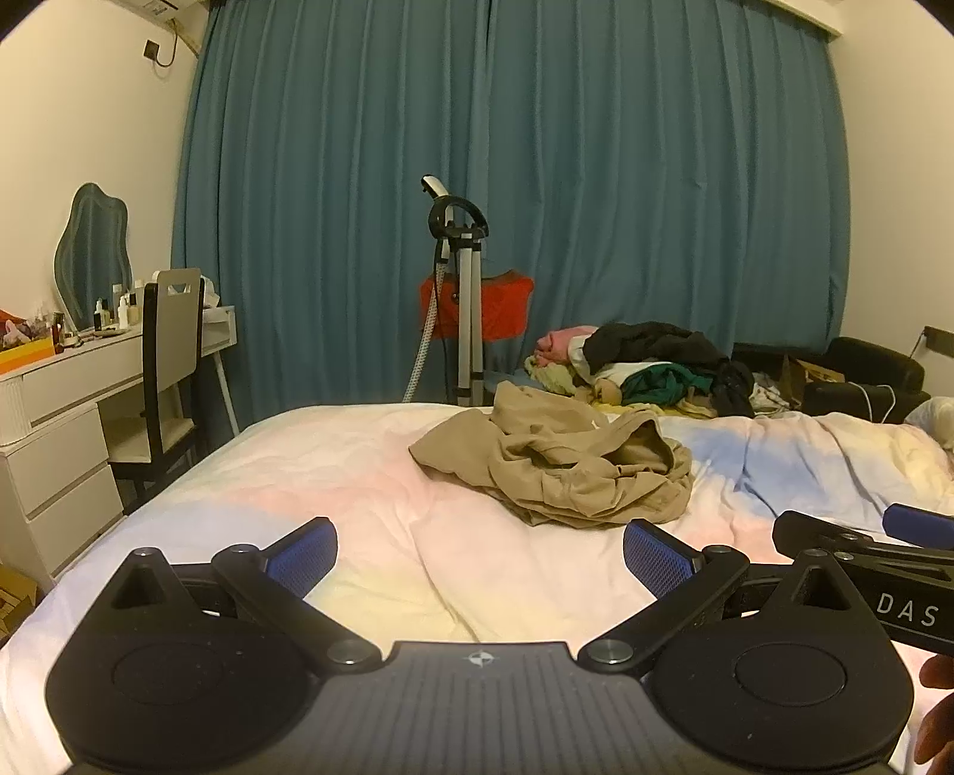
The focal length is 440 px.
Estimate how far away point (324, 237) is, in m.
1.703
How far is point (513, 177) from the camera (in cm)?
160.6
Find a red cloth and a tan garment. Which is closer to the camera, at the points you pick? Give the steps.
Red cloth: at (505, 294), depth ≈ 137.0 cm
Tan garment: at (544, 453), depth ≈ 51.4 cm
Comparison: 51.4 < 137.0
Closer to the camera: tan garment
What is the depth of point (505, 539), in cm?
44.9
